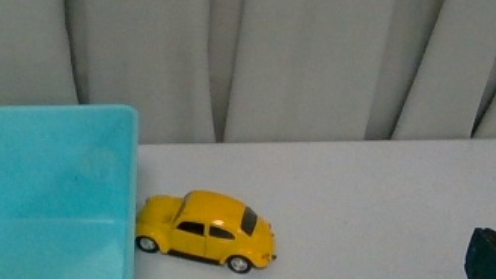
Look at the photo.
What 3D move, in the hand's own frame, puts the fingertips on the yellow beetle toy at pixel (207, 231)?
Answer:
0.024 meters to the right, 0.220 meters down, 0.248 meters forward.
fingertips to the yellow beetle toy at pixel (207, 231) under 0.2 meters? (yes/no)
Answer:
No.
